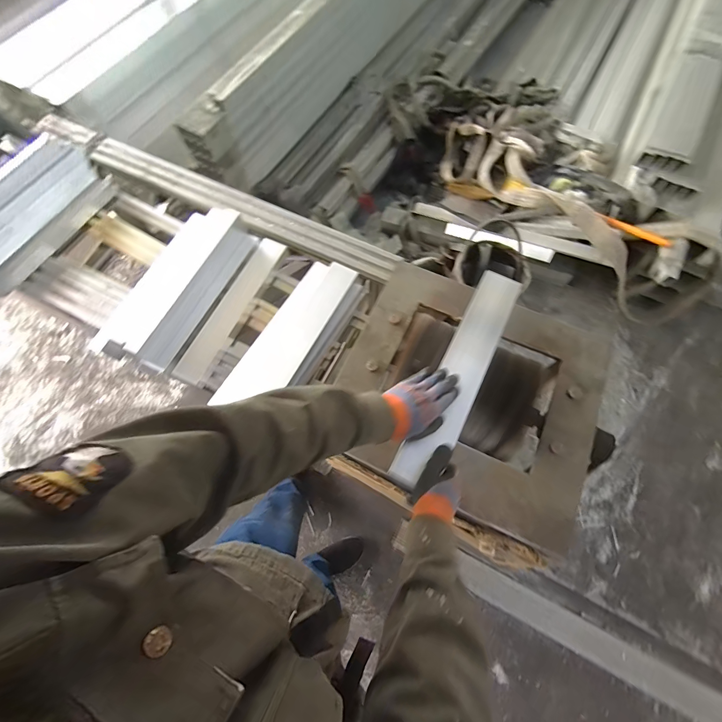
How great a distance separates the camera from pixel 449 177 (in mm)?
1677

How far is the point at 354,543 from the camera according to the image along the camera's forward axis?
1374mm

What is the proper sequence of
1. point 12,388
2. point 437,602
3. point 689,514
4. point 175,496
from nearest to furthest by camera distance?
1. point 175,496
2. point 437,602
3. point 689,514
4. point 12,388

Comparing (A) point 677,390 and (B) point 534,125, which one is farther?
(B) point 534,125

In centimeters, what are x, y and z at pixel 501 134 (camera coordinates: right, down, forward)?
(69.1, -111.5, 168.8)

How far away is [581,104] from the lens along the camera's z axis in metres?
1.96

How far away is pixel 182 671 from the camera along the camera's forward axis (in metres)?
0.22

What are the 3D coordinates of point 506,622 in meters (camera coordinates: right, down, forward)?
(0.535, 0.960, 1.258)

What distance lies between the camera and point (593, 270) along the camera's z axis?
1.56m

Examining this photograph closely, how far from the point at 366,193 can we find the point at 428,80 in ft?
2.98

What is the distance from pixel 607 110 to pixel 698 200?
85.1 centimetres

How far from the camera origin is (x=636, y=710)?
3.865 ft

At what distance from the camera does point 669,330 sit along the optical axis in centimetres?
154.7

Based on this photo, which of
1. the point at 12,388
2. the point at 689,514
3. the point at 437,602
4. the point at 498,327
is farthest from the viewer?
the point at 12,388

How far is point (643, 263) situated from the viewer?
1.45 metres

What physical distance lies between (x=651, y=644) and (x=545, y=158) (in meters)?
2.08

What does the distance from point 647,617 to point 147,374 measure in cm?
226.1

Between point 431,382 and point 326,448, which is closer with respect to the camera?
point 326,448

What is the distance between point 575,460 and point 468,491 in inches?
8.86

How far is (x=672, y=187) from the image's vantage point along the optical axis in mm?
1315

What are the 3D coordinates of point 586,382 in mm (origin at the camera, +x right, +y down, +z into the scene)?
(492, 46, 746)

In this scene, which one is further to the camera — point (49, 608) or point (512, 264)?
point (512, 264)

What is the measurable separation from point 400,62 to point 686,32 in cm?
146.2
